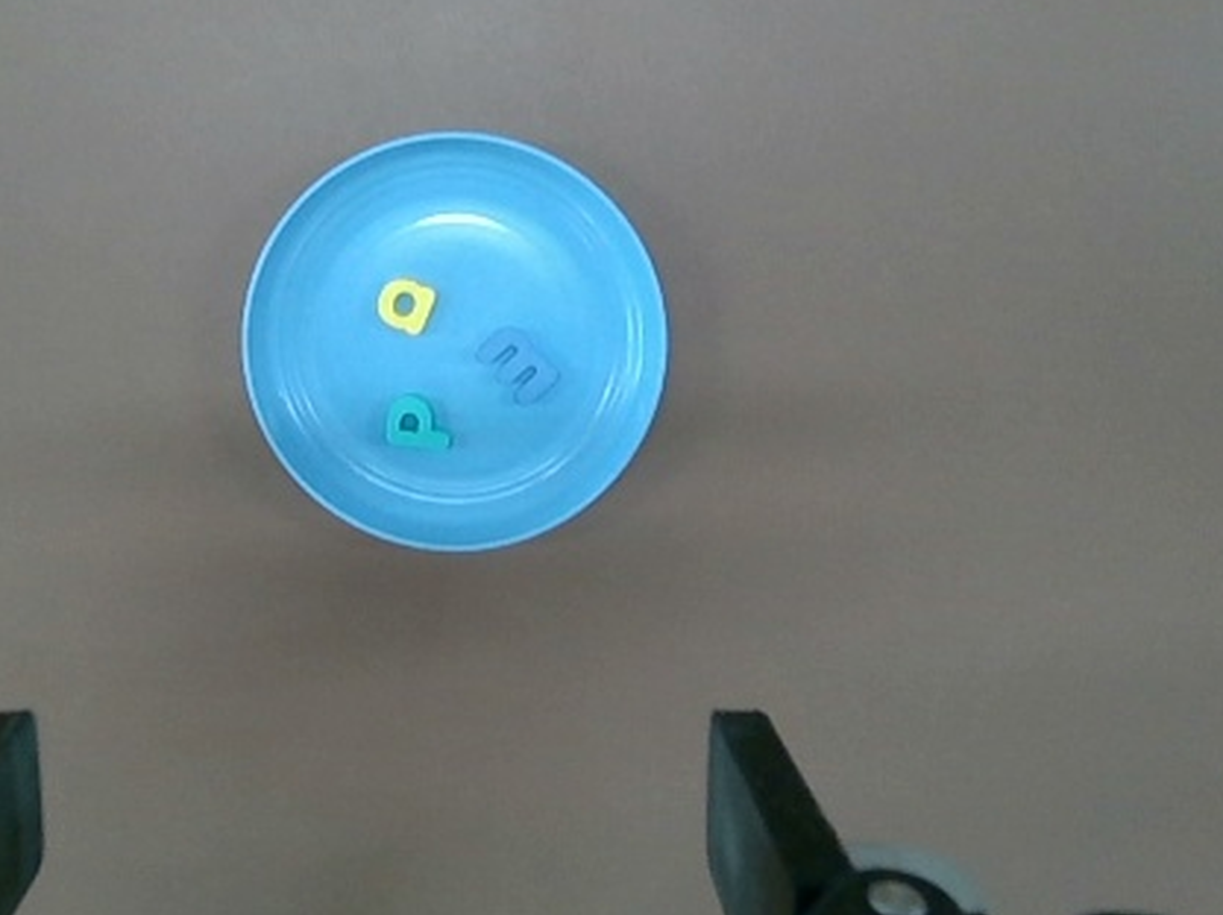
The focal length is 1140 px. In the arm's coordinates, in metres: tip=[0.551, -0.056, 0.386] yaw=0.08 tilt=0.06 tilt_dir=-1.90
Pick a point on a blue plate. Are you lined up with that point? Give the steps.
Blue plate: pixel (456, 324)
Where the gripper would land: (448, 318)
Gap right in the image ≈ 0.004 m
Gap up in the image ≈ -0.003 m
Image right, in the arm's axes = (cos(yaw), sin(yaw)) = (cos(0.08), sin(0.08)) = (0.997, 0.080)
Image up, in the arm's axes = (-sin(yaw), cos(yaw)) = (-0.080, 0.997)
Move = gap right * image right + gap up * image up = 0.004 * (0.997, 0.080) + (-0.003) * (-0.080, 0.997) = (0.004, -0.003) m
Goal = tip + move = (0.551, -0.056) + (0.004, -0.003) = (0.555, -0.059) m
Distance to move = sqrt(0.004^2 + (-0.003)^2) = 0.005 m
Lined up (within 0.02 m)? 0.005 < 0.02, so yes
